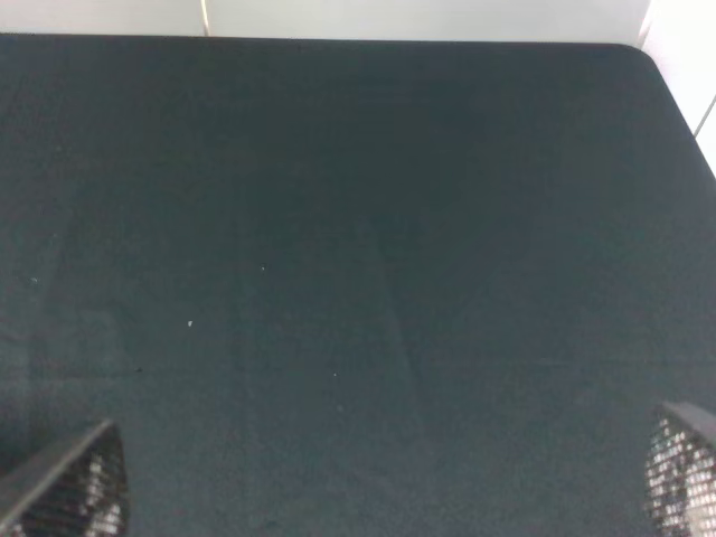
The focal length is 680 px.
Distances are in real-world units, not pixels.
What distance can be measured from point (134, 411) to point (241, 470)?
73 mm

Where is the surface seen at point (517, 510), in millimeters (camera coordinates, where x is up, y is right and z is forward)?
(-131, 86, 374)

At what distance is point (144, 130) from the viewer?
548mm

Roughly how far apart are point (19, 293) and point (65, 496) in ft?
1.252

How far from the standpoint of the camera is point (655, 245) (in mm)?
498

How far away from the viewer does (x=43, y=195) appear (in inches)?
19.60

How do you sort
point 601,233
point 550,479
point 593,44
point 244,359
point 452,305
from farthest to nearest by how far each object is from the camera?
point 593,44
point 601,233
point 452,305
point 244,359
point 550,479

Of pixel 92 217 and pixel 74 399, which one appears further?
pixel 92 217

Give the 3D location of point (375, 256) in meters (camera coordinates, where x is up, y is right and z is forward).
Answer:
(0.009, 0.011, 0.479)

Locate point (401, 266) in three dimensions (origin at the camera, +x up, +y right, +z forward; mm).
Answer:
(2, 29, 474)

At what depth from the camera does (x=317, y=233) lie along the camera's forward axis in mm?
490

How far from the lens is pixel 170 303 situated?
44.4 cm

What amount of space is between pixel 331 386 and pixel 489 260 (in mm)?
150

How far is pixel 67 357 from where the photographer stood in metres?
0.415

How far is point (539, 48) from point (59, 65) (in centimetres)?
43.3

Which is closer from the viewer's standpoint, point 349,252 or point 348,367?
point 348,367

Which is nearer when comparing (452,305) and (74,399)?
(74,399)

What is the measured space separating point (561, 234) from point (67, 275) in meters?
0.344

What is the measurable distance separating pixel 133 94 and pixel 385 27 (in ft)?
0.760

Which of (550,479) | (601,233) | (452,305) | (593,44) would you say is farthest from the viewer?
(593,44)

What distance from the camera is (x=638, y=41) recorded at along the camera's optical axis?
25.80 inches

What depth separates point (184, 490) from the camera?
1.209 ft

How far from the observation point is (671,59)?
0.608m
